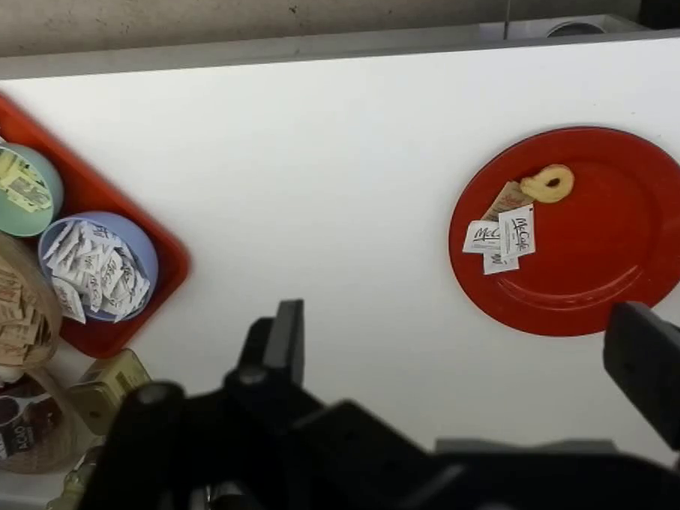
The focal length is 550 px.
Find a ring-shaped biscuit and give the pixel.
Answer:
(533, 187)

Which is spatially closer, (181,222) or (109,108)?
(109,108)

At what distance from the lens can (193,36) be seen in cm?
153.8

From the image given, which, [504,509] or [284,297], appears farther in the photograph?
[284,297]

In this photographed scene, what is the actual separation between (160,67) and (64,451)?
74.0 centimetres

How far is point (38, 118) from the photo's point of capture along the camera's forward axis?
0.708 metres

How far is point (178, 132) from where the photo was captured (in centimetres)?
67.7

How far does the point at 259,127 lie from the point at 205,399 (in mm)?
568

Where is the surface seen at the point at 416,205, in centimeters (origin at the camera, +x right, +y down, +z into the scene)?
(9.2, -5.9, 66.0)

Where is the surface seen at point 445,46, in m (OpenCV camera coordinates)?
(0.113, -0.224, 0.590)

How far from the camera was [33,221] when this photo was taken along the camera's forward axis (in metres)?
0.757

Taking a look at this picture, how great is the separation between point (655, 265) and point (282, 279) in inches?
18.03

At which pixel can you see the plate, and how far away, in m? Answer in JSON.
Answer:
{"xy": [624, 230], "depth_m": 0.618}

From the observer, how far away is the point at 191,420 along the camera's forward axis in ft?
0.339

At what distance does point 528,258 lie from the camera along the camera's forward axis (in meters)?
0.656

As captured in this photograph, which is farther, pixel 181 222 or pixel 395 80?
pixel 181 222

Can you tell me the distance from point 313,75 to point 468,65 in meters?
0.167

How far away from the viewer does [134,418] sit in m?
0.100

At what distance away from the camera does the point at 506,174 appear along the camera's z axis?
23.64 inches
